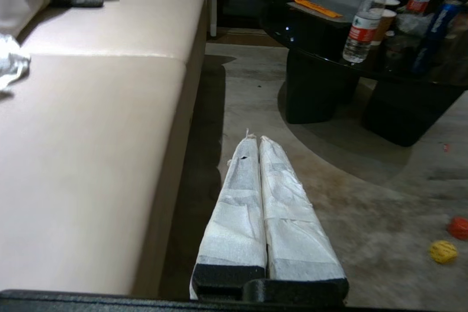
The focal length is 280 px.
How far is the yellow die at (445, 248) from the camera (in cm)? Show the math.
Actual span ≈ 7.0 cm
Edge pixels: (434, 260), (451, 243)
Apparent span = √((451 - 434)² + (260 - 243)²) = 24 px
Distance from the camera = focal length · actual span / apparent span = 280 · 7.0 / 24 = 81.7 cm
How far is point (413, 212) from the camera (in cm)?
96.6
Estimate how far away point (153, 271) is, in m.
0.470
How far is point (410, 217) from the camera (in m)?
0.953
